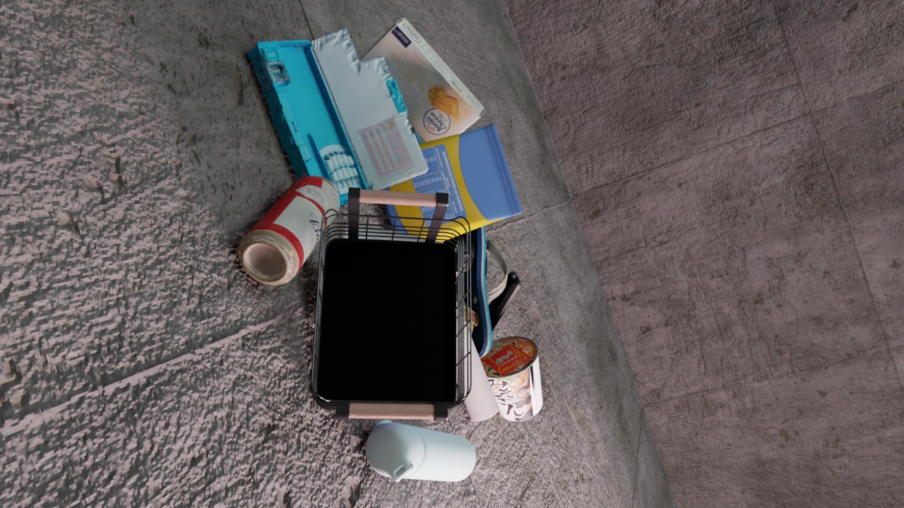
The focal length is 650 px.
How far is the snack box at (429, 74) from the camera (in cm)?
111.3
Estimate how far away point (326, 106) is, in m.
0.84
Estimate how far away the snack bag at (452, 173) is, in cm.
105.6
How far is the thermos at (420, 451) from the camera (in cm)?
85.8
